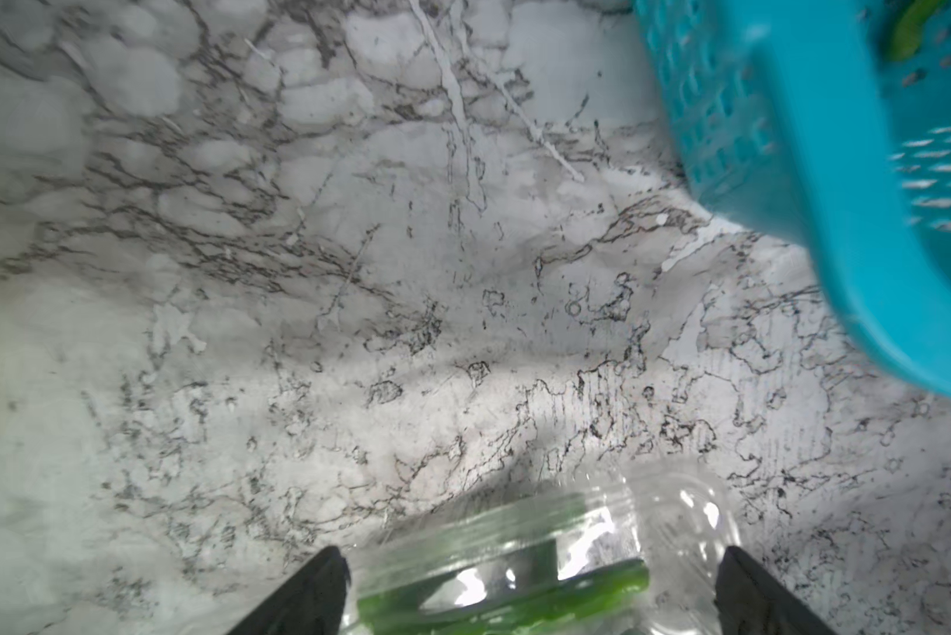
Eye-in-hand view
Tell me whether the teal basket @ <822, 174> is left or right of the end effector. Right.
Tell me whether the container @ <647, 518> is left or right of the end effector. Right.
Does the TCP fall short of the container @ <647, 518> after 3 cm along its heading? Yes.
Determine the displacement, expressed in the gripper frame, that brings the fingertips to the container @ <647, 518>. Right by 5.6 cm, then down by 5.4 cm, then forward by 5.8 cm.
